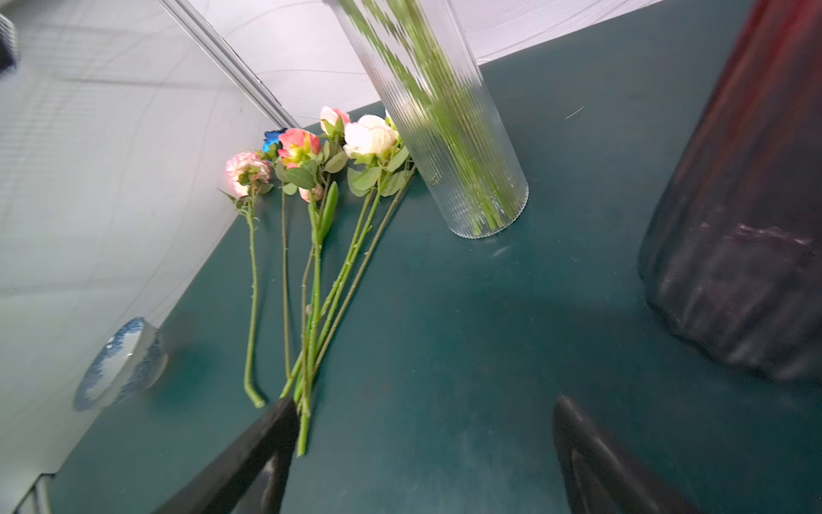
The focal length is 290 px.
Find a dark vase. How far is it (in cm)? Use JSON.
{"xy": [732, 245], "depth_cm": 11.7}
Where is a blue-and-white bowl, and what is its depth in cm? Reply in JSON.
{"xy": [129, 363], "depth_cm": 38.4}
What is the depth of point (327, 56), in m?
0.599
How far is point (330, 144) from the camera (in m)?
0.498
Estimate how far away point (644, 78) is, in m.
0.292
